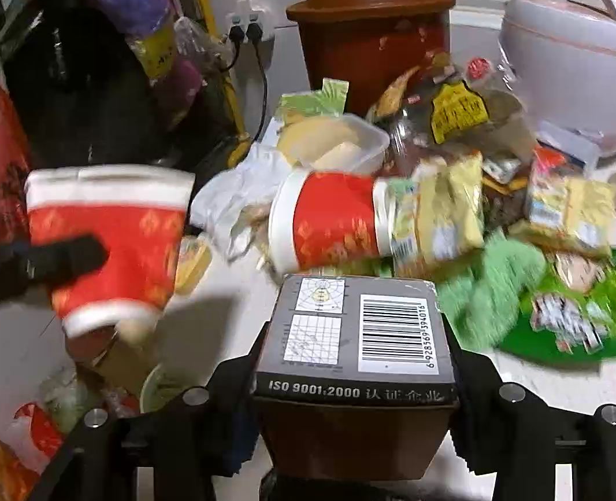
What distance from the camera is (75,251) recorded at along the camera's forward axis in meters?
0.136

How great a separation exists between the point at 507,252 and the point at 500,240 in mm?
14

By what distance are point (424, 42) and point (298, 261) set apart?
31.3cm

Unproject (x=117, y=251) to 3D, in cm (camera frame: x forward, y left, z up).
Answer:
(15.2, 9.1, -0.1)

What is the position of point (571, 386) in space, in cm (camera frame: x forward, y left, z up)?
(18.9, -18.4, -10.1)

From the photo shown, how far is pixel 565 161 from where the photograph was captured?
286 millimetres

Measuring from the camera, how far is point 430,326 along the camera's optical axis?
3.73 inches

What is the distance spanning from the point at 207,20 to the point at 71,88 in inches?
13.32

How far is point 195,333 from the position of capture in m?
0.298

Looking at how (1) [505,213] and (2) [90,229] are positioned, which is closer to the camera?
(2) [90,229]

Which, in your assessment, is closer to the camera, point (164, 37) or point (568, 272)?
point (568, 272)

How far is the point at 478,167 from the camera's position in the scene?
0.718 feet

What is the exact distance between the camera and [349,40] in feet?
1.191

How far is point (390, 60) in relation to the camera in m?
0.369

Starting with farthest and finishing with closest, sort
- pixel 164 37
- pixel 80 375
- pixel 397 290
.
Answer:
pixel 80 375 > pixel 164 37 > pixel 397 290

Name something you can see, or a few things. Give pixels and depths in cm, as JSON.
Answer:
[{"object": "dark cardboard box", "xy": [358, 336], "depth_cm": 9.3}, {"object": "white rice cooker", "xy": [578, 53], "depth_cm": 23.8}, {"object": "brown clay pot", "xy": [370, 24], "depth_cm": 34.0}, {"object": "green cloth", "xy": [497, 290], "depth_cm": 18.7}]

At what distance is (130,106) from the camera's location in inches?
17.96

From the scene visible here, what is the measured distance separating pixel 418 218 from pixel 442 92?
0.130 meters
